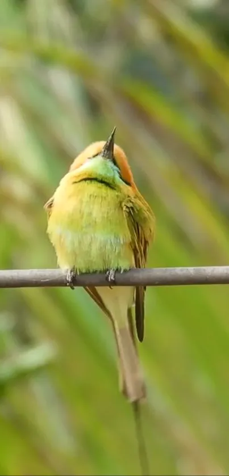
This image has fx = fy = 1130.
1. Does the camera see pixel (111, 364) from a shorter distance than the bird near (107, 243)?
No
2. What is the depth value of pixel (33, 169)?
It's 79.2 cm away.
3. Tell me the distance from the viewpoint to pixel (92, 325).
The depth is 77.4 cm.
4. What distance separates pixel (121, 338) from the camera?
Looks like 67.9 cm.
